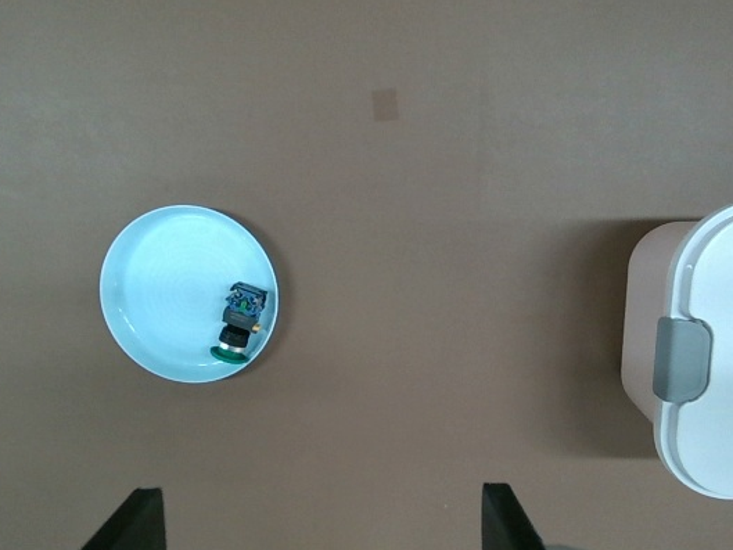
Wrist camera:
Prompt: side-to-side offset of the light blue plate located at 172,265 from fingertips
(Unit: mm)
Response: left 187 millimetres

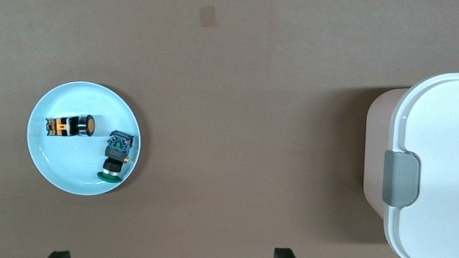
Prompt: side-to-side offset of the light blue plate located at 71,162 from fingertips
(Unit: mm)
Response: left 199 millimetres

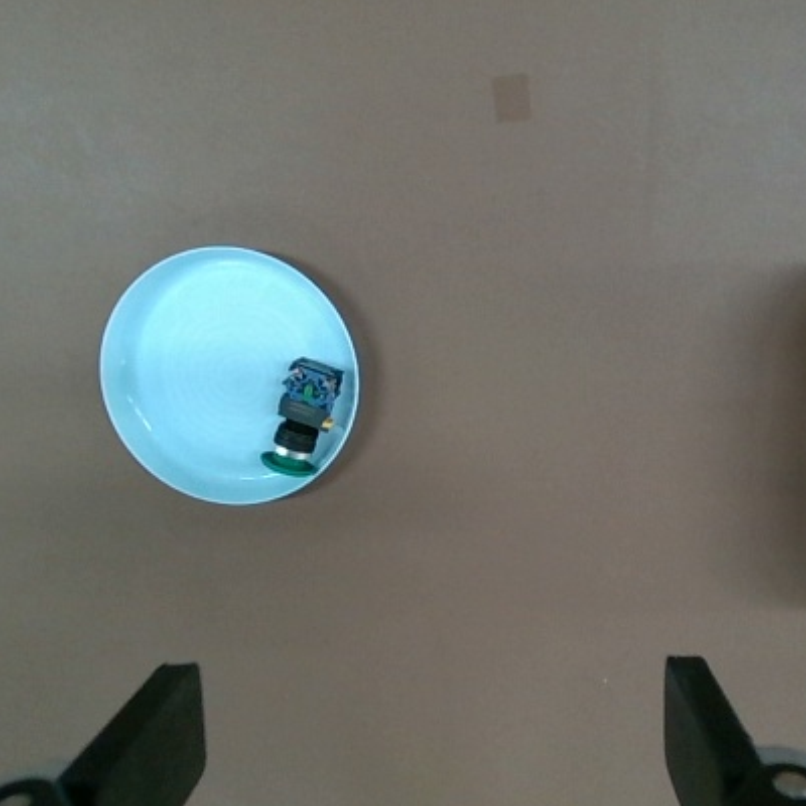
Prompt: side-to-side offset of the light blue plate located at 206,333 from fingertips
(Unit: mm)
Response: left 193 millimetres

